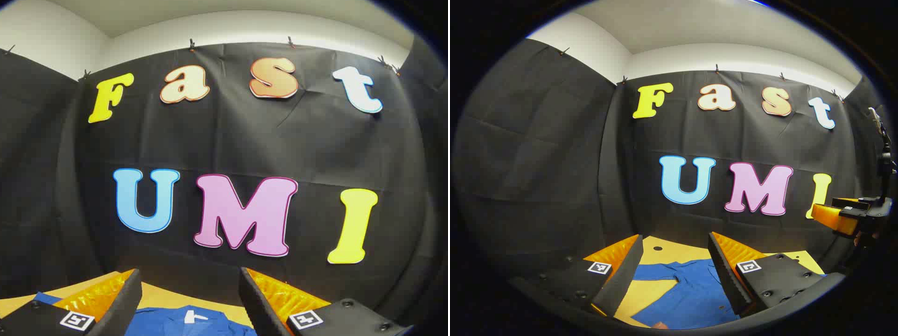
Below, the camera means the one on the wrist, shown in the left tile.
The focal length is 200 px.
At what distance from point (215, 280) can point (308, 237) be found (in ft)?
1.375

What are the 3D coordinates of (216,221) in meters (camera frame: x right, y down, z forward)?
(-0.024, 0.229, 0.719)

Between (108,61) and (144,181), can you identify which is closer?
(144,181)

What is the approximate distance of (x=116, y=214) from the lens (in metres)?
0.846

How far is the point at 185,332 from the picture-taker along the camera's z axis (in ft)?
1.340

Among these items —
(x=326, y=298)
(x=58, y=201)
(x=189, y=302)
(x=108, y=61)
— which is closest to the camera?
(x=326, y=298)

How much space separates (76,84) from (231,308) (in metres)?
1.778

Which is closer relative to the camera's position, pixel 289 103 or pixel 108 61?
pixel 289 103

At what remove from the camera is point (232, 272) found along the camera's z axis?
674 mm

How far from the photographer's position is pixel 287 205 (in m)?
0.661

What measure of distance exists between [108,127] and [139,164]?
371mm

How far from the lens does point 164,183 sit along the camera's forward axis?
0.794 meters

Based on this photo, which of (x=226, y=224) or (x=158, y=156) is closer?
(x=226, y=224)

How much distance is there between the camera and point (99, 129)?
3.168 ft

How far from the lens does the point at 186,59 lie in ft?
2.879

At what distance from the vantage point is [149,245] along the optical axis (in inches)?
30.69

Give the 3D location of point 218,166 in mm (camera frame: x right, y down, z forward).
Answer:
(-20, -9, 749)

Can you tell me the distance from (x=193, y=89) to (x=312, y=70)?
0.548 metres

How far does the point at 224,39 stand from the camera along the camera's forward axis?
892 millimetres

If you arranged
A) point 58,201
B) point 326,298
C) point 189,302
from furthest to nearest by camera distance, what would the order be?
point 58,201 → point 189,302 → point 326,298

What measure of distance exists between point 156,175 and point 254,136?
445mm

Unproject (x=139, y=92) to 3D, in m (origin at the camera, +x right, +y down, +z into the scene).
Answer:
(-0.431, -0.472, 0.920)

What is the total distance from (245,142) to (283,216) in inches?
13.13
